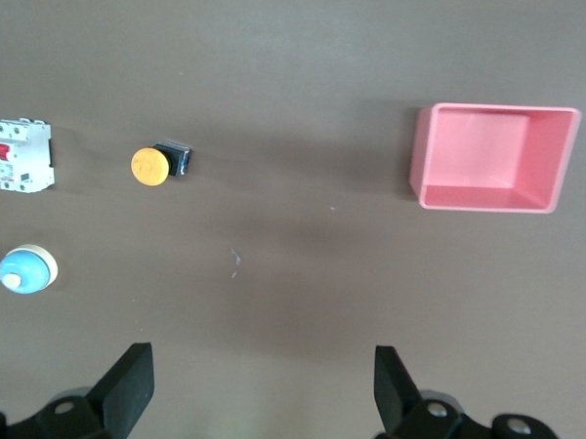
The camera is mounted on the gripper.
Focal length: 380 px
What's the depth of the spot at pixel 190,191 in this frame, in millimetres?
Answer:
473 millimetres
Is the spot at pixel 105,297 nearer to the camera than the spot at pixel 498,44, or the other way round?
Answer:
the spot at pixel 498,44
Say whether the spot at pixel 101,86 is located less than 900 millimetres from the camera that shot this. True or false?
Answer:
true
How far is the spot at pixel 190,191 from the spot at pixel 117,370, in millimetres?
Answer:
363 millimetres
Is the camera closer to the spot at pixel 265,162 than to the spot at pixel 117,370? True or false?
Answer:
false
